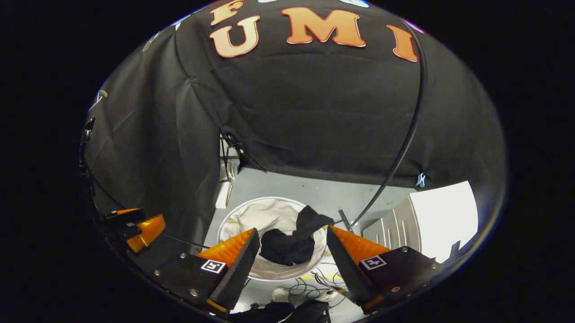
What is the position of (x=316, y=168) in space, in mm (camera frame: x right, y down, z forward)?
(221, 31, 1173)

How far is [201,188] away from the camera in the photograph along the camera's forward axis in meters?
1.05

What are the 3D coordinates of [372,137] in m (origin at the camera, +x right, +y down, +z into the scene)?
(0.533, -0.195, 0.793)

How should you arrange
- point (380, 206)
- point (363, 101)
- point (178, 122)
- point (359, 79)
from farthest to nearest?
point (380, 206)
point (178, 122)
point (363, 101)
point (359, 79)

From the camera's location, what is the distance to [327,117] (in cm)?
76.2

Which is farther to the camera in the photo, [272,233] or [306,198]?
[306,198]

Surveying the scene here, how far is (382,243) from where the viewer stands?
0.50 meters

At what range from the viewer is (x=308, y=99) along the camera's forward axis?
69.1cm

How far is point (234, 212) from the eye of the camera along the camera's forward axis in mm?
579

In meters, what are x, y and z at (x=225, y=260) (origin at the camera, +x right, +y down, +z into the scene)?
(-0.047, 0.081, 0.076)

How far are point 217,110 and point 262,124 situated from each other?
36.6 cm

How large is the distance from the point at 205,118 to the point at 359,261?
3.570 ft

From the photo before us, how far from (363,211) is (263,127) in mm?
847

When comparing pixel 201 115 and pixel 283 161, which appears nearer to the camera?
pixel 201 115

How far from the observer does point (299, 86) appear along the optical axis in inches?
25.07

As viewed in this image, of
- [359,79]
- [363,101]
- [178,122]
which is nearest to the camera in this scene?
[359,79]

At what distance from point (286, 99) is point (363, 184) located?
102.9 centimetres

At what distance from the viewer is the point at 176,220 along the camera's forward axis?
27.61 inches

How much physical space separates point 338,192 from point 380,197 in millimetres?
409

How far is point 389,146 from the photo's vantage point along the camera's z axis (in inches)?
31.72

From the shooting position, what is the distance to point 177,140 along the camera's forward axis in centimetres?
81.7

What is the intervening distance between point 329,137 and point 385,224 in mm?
674

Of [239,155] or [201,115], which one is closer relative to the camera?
[201,115]
